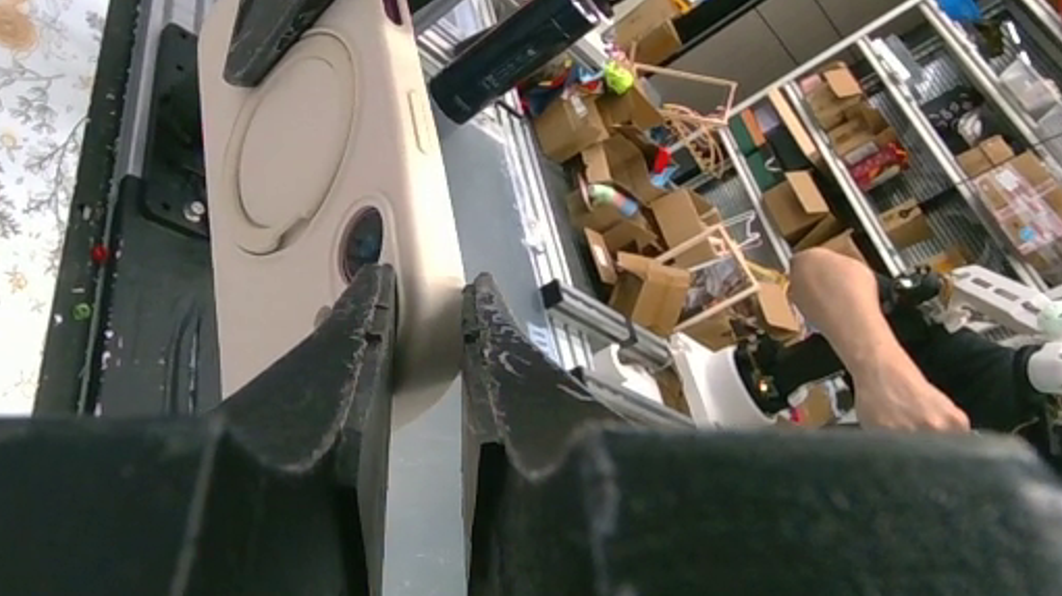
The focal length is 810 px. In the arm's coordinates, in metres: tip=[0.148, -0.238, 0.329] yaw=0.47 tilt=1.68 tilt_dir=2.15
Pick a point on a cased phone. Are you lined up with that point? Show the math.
Cased phone: at (321, 156)
Spot straight below the gripper: (422, 288)
Gap right in the image ~ -0.015 m
Gap up in the image ~ 0.043 m
Image right, in the arm's axes = (cos(yaw), sin(yaw)) = (cos(0.47), sin(0.47)) = (0.892, 0.453)
Image up, in the arm's axes = (-sin(yaw), cos(yaw)) = (-0.453, 0.892)
Move = gap right * image right + gap up * image up = -0.015 * (0.892, 0.453) + 0.043 * (-0.453, 0.892) = (-0.033, 0.032) m
New position = tip + move = (0.148, -0.238) + (-0.033, 0.032) = (0.115, -0.206) m
Length of the move = sqrt((-0.033)**2 + 0.032**2) = 0.046 m
Lined up (within 0.02 m)? 0.046 >= 0.02, so no
